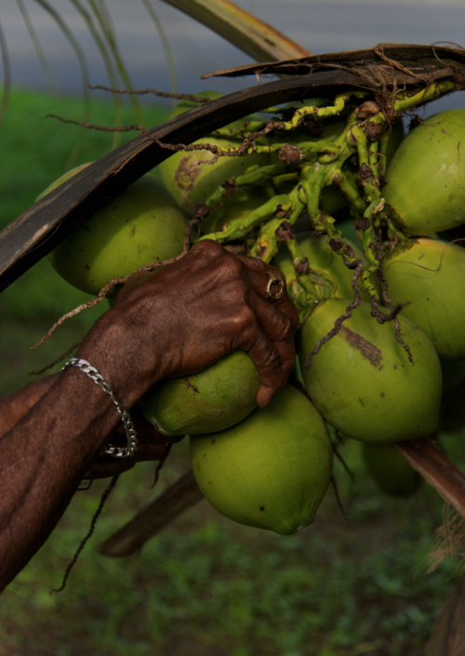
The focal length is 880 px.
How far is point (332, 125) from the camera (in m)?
0.70
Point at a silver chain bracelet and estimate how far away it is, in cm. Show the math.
Position in the image: (119, 408)
Edge pixels: (79, 357), (133, 454)
Size in pixels = sqrt((133 - 79)^2 + (454 - 357)^2) = 111 px
True size: about 7.7 cm
Distance from the camera = focal length * true size / size in pixels = 880 * 7.7 / 111 = 61.0 cm
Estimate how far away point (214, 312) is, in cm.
61.5
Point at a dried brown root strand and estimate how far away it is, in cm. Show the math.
Position in the image: (103, 294)
Edge pixels: (31, 346), (185, 251)
Size in pixels = sqrt((185 - 31)^2 + (346 - 251)^2) = 181 px
True size: about 13.4 cm
Distance from the camera = focal length * true size / size in pixels = 880 * 13.4 / 181 = 65.1 cm
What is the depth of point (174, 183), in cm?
74.1
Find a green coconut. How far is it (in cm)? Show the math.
Position in the image: (267, 464)
Edge pixels: (211, 502), (325, 427)
Size in pixels = sqrt((325 - 211)^2 + (502 - 427)^2) = 136 px
True size: about 10.3 cm
Distance from the camera = focal length * true size / size in pixels = 880 * 10.3 / 136 = 66.6 cm
